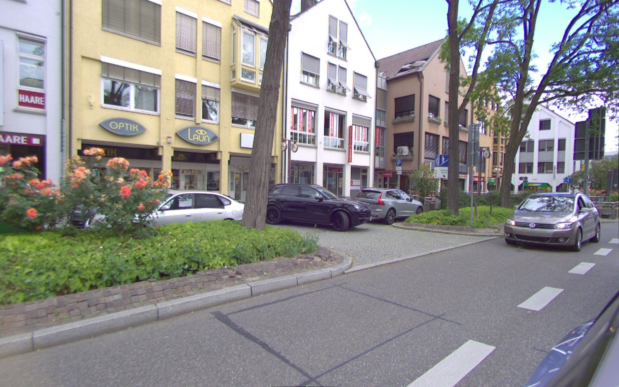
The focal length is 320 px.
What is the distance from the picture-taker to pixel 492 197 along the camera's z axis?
19933 mm

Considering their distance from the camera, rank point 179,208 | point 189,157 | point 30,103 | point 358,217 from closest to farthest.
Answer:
point 179,208 → point 358,217 → point 30,103 → point 189,157

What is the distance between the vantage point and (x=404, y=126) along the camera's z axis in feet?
96.7

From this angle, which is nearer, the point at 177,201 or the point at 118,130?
the point at 177,201

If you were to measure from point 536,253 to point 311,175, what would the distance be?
63.9ft

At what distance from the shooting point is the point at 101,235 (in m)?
5.16

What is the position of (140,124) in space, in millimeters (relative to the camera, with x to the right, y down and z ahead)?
(-7982, -3041, 15507)

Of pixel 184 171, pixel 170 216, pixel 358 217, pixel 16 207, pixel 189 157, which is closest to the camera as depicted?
pixel 16 207

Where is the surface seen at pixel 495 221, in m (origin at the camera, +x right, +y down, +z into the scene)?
(7.72, 1.23, 13.01)

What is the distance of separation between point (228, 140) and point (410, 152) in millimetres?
17428

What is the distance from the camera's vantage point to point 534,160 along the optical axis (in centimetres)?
5115

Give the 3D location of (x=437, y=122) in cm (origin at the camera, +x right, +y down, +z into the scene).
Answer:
(1212, -601, 2950)

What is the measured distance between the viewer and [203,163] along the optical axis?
2029 cm

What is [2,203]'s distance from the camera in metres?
4.65

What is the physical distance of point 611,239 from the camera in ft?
33.8

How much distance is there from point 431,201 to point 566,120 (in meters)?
42.9

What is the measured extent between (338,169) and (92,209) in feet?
73.7

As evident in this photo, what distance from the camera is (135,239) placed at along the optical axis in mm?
5045

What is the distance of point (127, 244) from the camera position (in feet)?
15.9

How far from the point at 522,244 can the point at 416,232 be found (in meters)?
3.25

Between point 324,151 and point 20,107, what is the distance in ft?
55.5

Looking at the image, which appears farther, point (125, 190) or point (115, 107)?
point (115, 107)

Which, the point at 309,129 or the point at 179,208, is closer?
the point at 179,208
